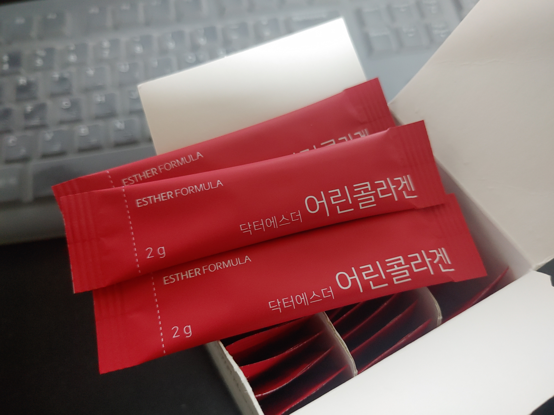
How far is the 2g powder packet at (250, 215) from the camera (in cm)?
11.4
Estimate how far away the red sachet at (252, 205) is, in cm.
11.4
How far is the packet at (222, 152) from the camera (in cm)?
12.6
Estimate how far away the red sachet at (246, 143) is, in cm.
12.6
